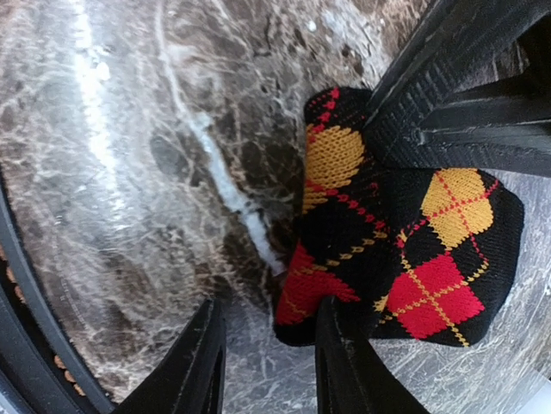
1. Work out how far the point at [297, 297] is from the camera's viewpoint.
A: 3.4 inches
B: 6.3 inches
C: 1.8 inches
A: 3.4 inches
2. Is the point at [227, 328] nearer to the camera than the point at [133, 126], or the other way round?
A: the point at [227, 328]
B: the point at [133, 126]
B: the point at [133, 126]
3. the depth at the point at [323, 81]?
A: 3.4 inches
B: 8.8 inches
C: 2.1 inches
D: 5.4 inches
A: 3.4 inches
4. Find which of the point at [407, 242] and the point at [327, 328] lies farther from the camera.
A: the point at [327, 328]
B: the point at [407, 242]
B: the point at [407, 242]
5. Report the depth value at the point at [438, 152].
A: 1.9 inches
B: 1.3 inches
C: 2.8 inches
C: 2.8 inches
